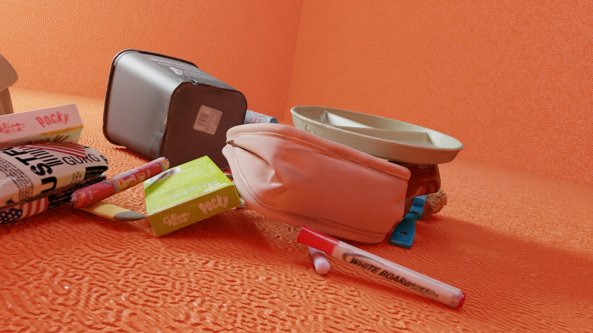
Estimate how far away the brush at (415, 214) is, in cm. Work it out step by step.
Opposite edges: (441, 189), (396, 245)
Physical size across the line of sight ≈ 10.2 cm
Size in pixels = sqrt((441 - 396)^2 + (245 - 189)^2) = 72 px
Focal length ≈ 430 px
Depth = focal length * physical size / size in pixels = 430 * 10.2 / 72 = 60.9 cm
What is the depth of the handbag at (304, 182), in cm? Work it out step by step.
Opposite edges: (222, 154), (403, 207)
Physical size across the line of sight ≈ 22.9 cm
Size in pixels = sqrt((403 - 222)^2 + (207 - 154)^2) = 189 px
Depth = focal length * physical size / size in pixels = 430 * 22.9 / 189 = 52.1 cm
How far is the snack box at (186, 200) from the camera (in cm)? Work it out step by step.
Opposite edges: (146, 214), (232, 181)
Physical size across the line of sight ≈ 10.0 cm
Size in pixels = sqrt((232 - 146)^2 + (214 - 181)^2) = 92 px
Depth = focal length * physical size / size in pixels = 430 * 10.0 / 92 = 46.7 cm
